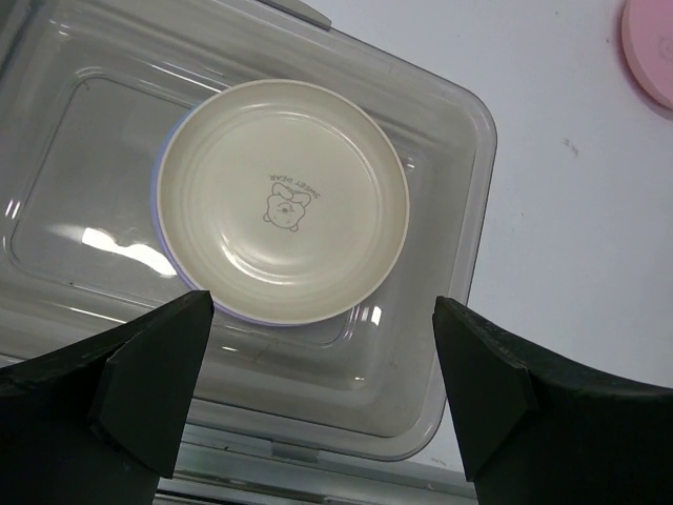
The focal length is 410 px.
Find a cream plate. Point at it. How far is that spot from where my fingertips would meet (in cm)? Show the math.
Where the fingertips would meet: pixel (319, 302), depth ≈ 14.9 cm
Cream plate: pixel (281, 194), depth ≈ 32.6 cm
Forward = object depth − fingertip depth = 32.6 − 14.9 = 17.7 cm
Right of the fingertips ≈ -3.7 cm
Down from the fingertips ≈ -6.6 cm
Straight-line distance = √(forward² + right² + down²) = √(17.7² + (-3.7)² + (-6.6)²) = 19.2 cm
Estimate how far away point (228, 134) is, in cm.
31.5
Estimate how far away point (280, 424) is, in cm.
28.0
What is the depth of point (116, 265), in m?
0.342
